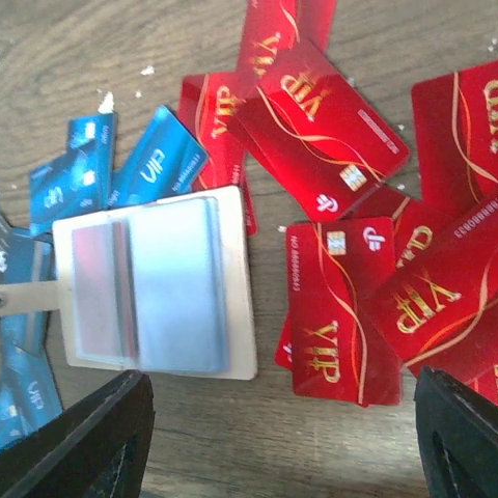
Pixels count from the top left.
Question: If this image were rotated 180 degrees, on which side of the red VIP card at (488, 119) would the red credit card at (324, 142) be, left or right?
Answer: right

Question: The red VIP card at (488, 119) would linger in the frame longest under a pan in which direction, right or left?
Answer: right

